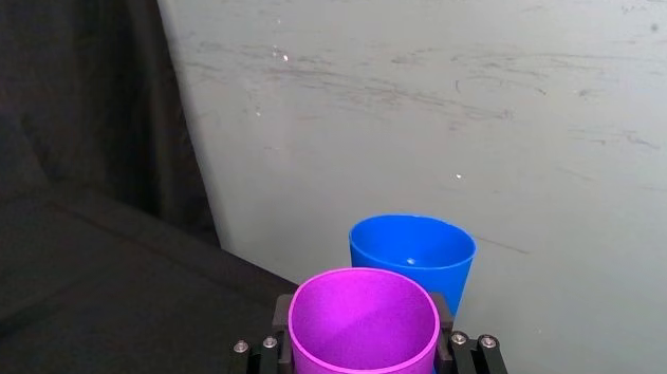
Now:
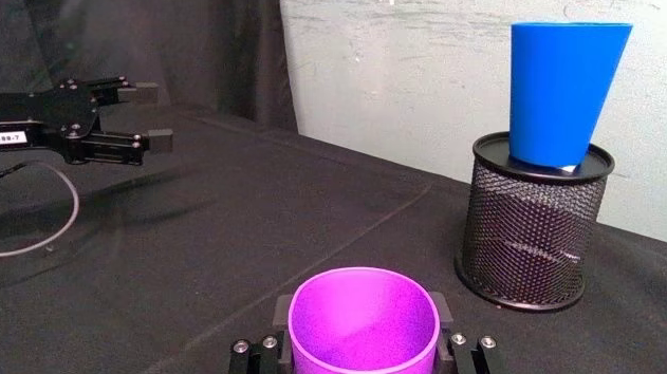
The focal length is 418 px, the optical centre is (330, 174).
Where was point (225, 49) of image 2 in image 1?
[107, 111]
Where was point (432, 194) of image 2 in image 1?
hidden
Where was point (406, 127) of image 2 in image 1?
[314, 187]
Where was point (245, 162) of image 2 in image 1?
[106, 291]
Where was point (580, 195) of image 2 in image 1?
out of view
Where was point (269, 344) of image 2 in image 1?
on the gripper
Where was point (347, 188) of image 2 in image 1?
[214, 335]
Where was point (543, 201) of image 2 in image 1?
out of view
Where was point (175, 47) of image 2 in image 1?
[42, 118]
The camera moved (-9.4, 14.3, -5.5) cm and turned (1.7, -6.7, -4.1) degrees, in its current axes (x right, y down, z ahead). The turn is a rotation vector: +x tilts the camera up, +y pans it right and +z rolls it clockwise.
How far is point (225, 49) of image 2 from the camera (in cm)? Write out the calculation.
Same point in image 1: (107, 111)
Lens distortion: small
Without the rotation = (107, 111) rotated by (-1.7, 6.7, 4.1) degrees = (171, 113)
Disparity in y = 113 − 49 = 64 px
Pixels from centre = 113 − 174 = -61 px
Depth = (focal length × move down − pixels from centre × move ahead) / disparity = (418 × 14.3 − (-61) × (-5.5)) / 64 = (5977.4 − 335.5) / 64 = 5641.9 / 64 = 88.2 cm
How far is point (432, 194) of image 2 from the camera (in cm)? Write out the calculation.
Same point in image 1: hidden, so can't triangulate
Depth by eye ≈ 43.6 cm
